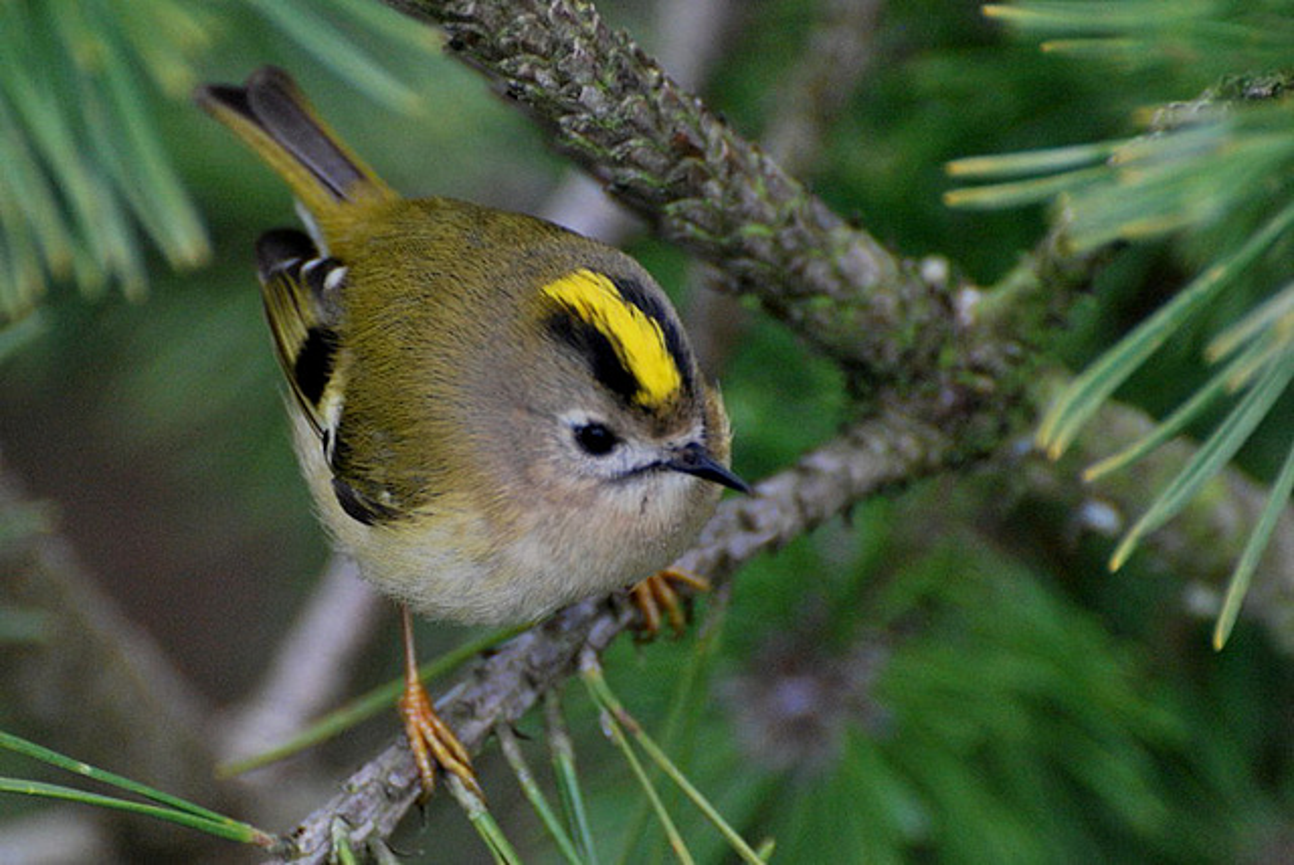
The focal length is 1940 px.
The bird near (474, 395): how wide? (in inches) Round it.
2 inches

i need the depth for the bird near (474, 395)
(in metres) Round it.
0.22 metres

